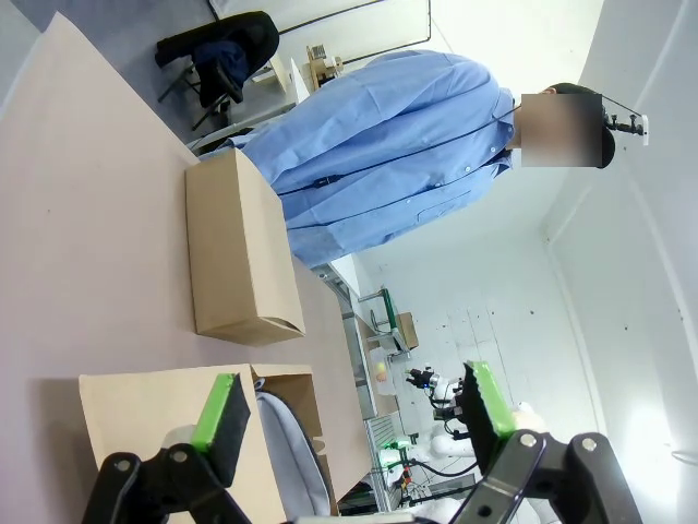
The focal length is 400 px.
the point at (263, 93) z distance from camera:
107.8 inches
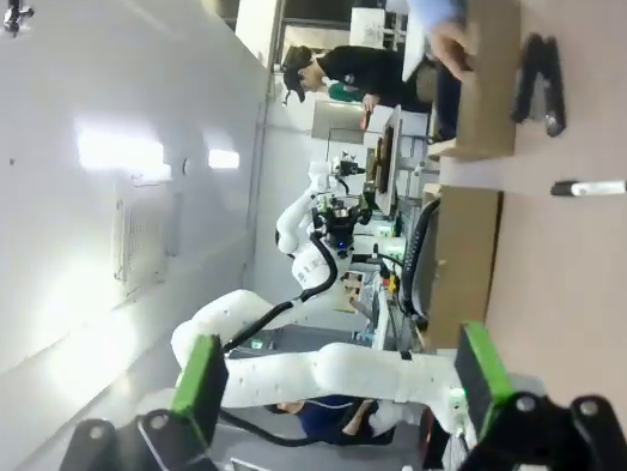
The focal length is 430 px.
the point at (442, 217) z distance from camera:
23.0 inches
